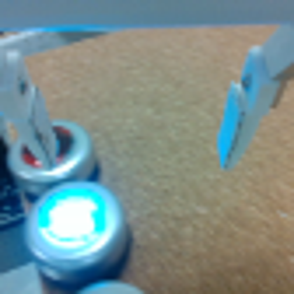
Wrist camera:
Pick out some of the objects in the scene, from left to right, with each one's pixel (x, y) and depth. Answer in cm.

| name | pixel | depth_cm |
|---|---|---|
| silver metal can | [78, 159] | 28.8 |
| silver metal can | [78, 236] | 23.5 |

